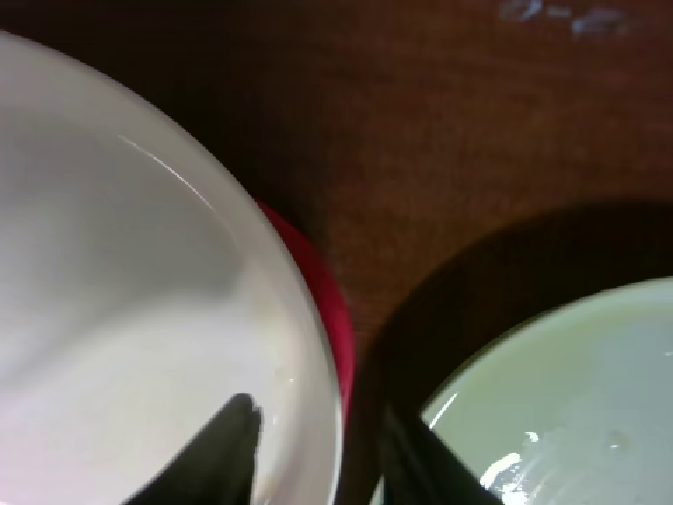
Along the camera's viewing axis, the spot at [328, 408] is 117 mm out.
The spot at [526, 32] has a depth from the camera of 133 mm.
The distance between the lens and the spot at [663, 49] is 136 mm.
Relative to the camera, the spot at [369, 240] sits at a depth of 138 mm.
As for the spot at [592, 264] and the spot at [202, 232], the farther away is the spot at [592, 264].
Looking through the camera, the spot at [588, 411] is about 142 mm away.
